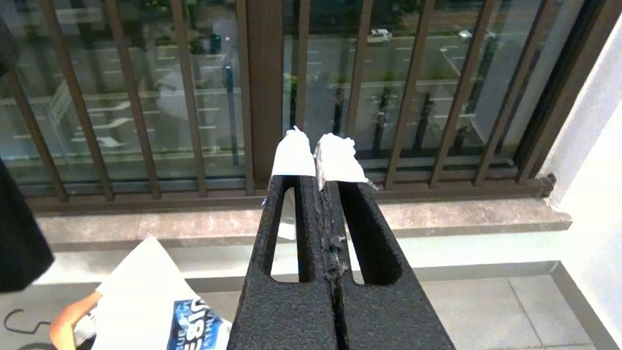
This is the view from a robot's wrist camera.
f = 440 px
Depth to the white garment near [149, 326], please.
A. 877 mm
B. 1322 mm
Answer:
A.
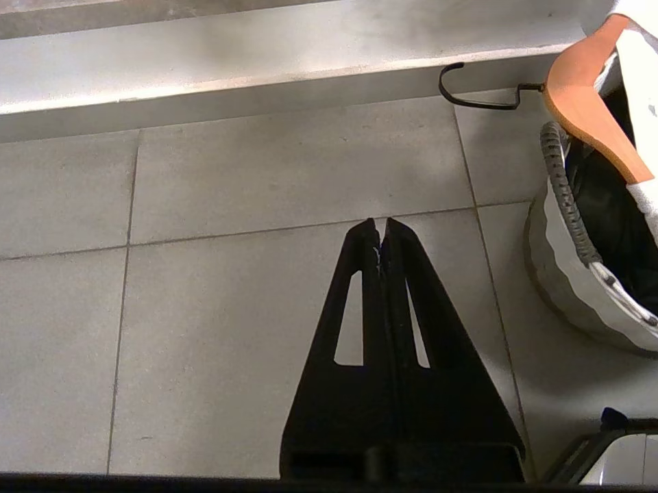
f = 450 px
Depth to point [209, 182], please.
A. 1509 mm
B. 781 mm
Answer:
B.
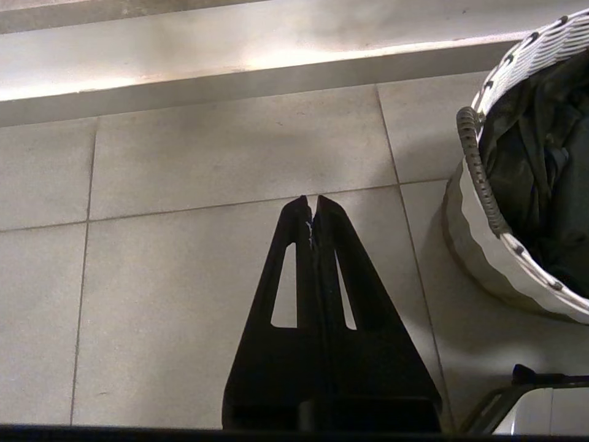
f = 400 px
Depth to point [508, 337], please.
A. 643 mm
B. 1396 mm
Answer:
A.
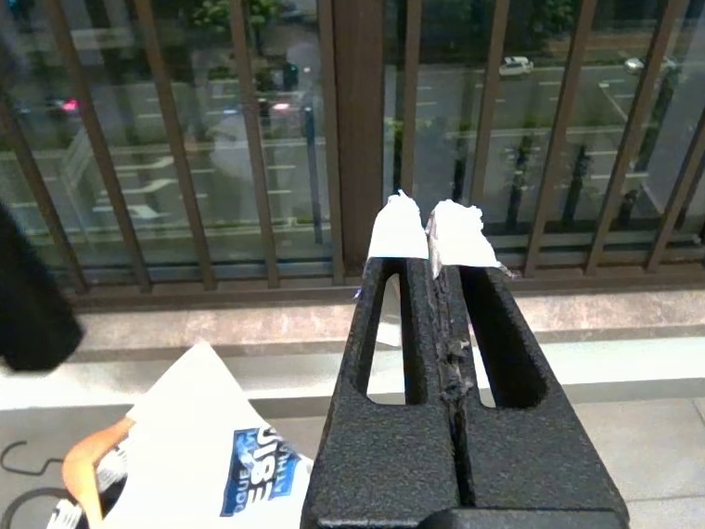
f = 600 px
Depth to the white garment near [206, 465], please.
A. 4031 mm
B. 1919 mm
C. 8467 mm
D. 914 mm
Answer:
D.
